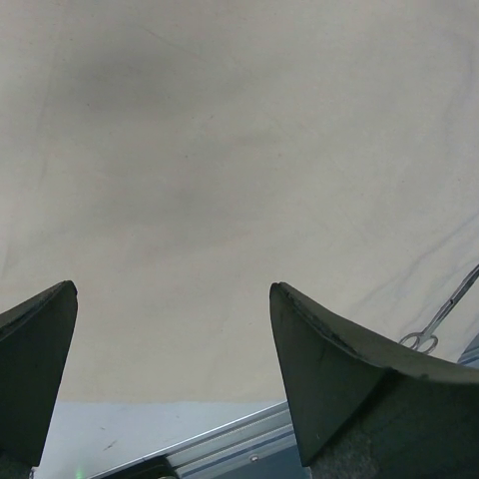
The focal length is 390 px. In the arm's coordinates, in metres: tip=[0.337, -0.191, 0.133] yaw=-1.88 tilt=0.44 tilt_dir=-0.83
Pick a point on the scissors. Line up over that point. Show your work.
Scissors: at (419, 338)
Spot straight below the gripper: (140, 184)
Offset right in the image ≈ 0.276 m
Offset up in the image ≈ -0.189 m
Image right, in the arm's axes = (cos(yaw), sin(yaw)) = (cos(-1.88), sin(-1.88)) = (-0.304, -0.953)
Image up, in the arm's axes = (-sin(yaw), cos(yaw)) = (0.953, -0.304)
Move = offset right * image right + offset up * image up = 0.276 * (-0.304, -0.953) + (-0.189) * (0.953, -0.304) = (-0.264, -0.206) m
Goal = tip + move = (0.337, -0.191) + (-0.264, -0.206) = (0.073, -0.397) m
Distance to move = sqrt((-0.264)^2 + (-0.206)^2) = 0.335 m
Lined up to begin with (within 0.02 m)? 0.335 >= 0.02, so no
